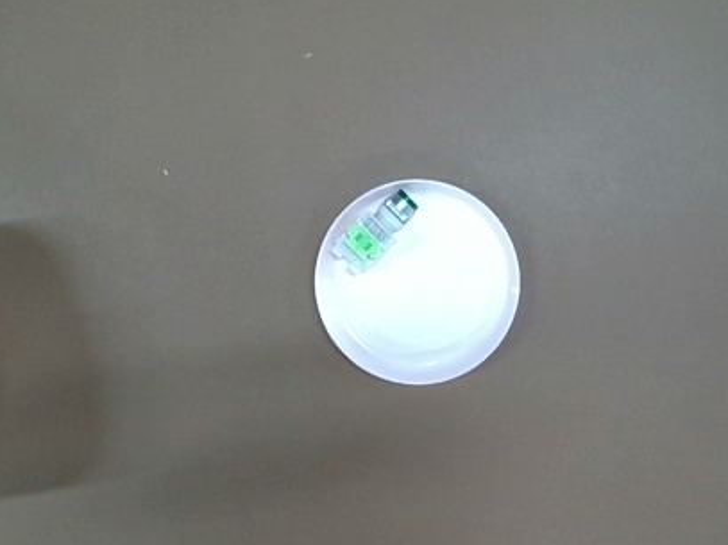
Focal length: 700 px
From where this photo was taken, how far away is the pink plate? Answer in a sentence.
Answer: That's 64.3 centimeters.
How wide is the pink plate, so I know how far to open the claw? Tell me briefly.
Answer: Something like 18.5 centimeters.
